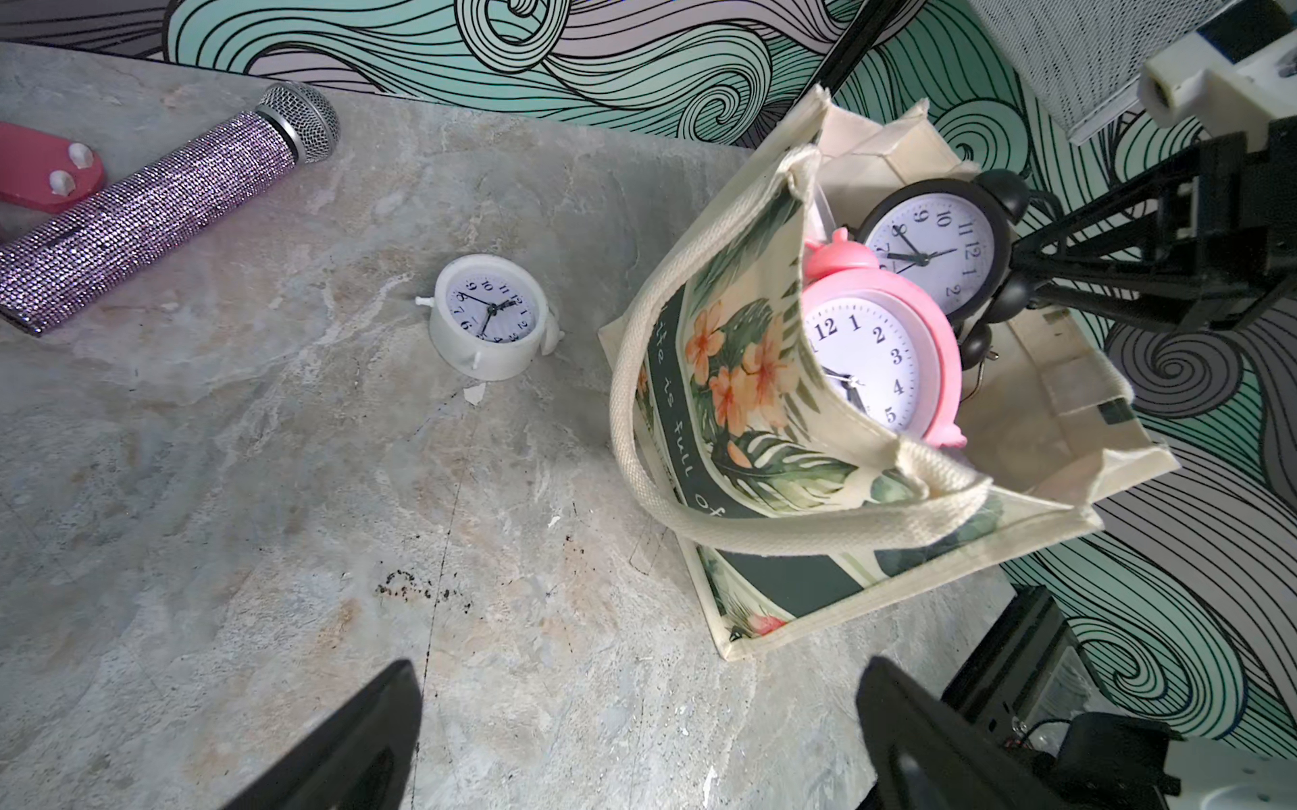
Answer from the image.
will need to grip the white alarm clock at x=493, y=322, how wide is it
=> 9.3 centimeters
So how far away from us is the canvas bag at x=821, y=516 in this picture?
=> 19.9 centimeters
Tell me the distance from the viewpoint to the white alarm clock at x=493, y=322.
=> 35.3 centimeters
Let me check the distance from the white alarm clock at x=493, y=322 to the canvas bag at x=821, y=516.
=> 27.0 centimeters
